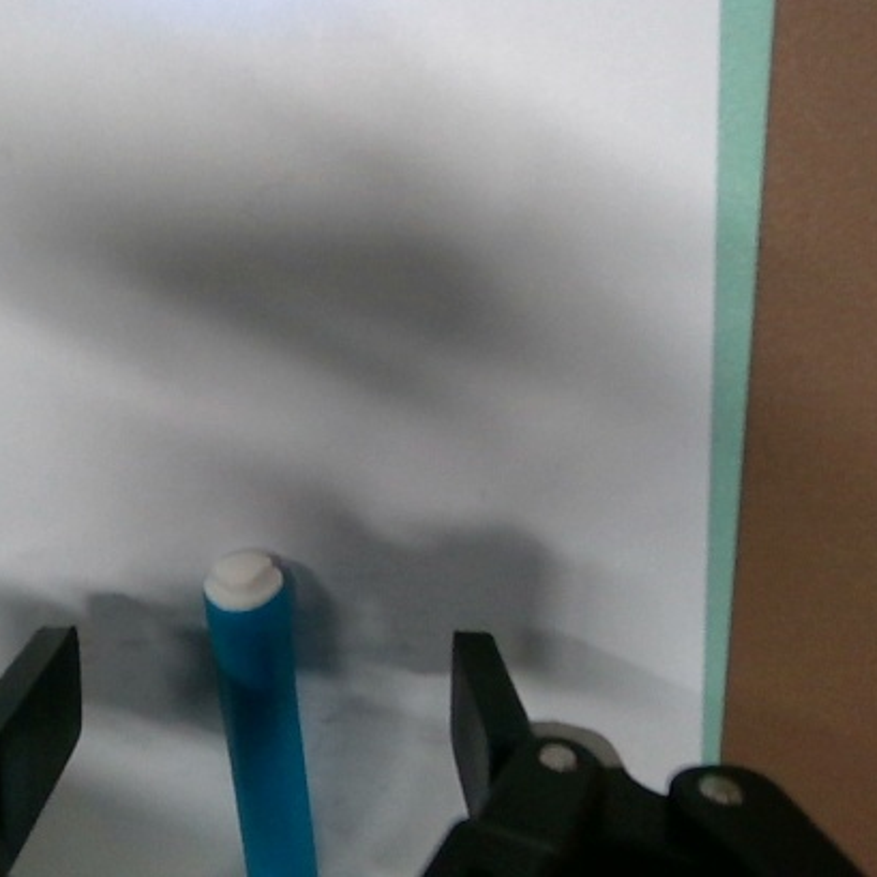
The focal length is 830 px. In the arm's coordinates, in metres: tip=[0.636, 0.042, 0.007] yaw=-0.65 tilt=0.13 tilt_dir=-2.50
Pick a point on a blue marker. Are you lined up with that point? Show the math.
Blue marker: at (260, 736)
Spot straight below the gripper: (272, 668)
Error right in the image ≈ -0.003 m
Error up in the image ≈ -0.013 m
Image right, in the arm's axes = (cos(yaw), sin(yaw)) = (cos(-0.65), sin(-0.65)) = (0.796, -0.605)
Image up, in the arm's axes = (-sin(yaw), cos(yaw)) = (0.605, 0.796)
Move = error right × image right + error up × image up = -0.003 × (0.796, -0.605) + (-0.013) × (0.605, 0.796) = (-0.010, -0.009) m
Target = tip + move = (0.636, 0.042) + (-0.010, -0.009) = (0.626, 0.033) m
Distance to move = √((-0.010)² + (-0.009)²) = 0.013 m
Lined up (within 0.02 m)? 0.013 < 0.02, so yes
